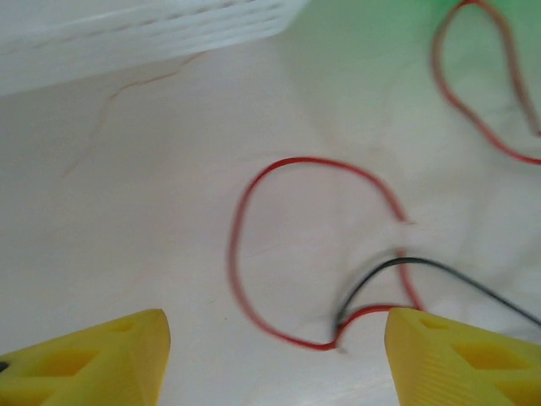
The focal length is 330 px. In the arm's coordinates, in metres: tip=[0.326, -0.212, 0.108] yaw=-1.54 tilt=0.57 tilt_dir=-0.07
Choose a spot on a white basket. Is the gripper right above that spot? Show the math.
White basket: at (53, 42)
Spot straight below the gripper: (266, 284)
Error right in the image ≈ -0.117 m
Error up in the image ≈ 0.136 m
Image right, in the arm's axes = (cos(yaw), sin(yaw)) = (cos(-1.54), sin(-1.54)) = (0.031, -1.000)
Image up, in the arm's axes = (-sin(yaw), cos(yaw)) = (1.000, 0.031)
Move = error right × image right + error up × image up = -0.117 × (0.031, -1.000) + 0.136 × (1.000, 0.031) = (0.132, 0.121) m
New position = tip + move = (0.326, -0.212) + (0.132, 0.121) = (0.458, -0.091) m
Distance to move = √(0.132² + 0.121²) = 0.179 m
Lined up (within 0.02 m)? 0.179 ≥ 0.02, so no
